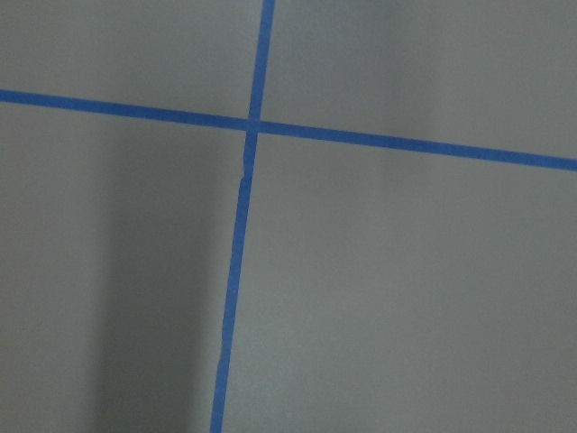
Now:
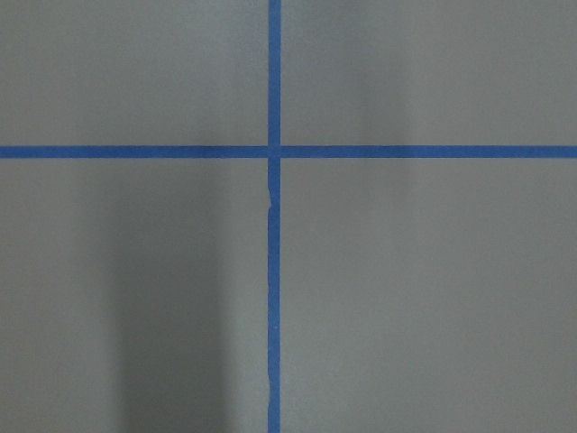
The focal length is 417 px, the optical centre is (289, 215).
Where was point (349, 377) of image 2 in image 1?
[297, 346]
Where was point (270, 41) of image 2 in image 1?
[262, 21]
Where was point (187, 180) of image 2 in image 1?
[168, 142]
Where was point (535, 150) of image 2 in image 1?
[500, 156]
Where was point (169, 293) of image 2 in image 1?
[138, 246]
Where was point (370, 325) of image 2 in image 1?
[322, 300]
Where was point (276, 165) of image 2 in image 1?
[253, 139]
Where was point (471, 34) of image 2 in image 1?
[454, 38]
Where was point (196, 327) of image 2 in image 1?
[159, 281]
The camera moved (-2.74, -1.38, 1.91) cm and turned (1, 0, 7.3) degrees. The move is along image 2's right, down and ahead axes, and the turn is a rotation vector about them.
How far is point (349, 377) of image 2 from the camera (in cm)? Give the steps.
Match in image 1: (297, 346)
Lens distortion: small
Corrected for the turn = (297, 346) rotated by (-1, 0, -7.3) degrees = (314, 352)
Shift in x = 314 - 349 = -35 px
Pixels from centre = 314 - 289 = 25 px
Depth = (focal length × move right - pixels from centre × move ahead) / shift = (417 × (-2.74) - 25 × 1.91) / (-35) = (-1142.58 - 47.75) / (-35) = -1190.33 / (-35) = 34.0 cm
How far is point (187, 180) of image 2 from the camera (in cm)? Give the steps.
Match in image 1: (168, 142)
Lens distortion: small
Corrected for the turn = (168, 142) rotated by (-1, 0, -7.3) degrees = (160, 165)
Shift in x = 160 - 187 = -27 px
Pixels from centre = 160 - 289 = -129 px
Depth = (focal length × move right - pixels from centre × move ahead) / shift = (417 × (-2.74) - (-129) × 1.91) / (-27) = (-1142.58 - (-246.39)) / (-27) = -896.19 / (-27) = 33.2 cm
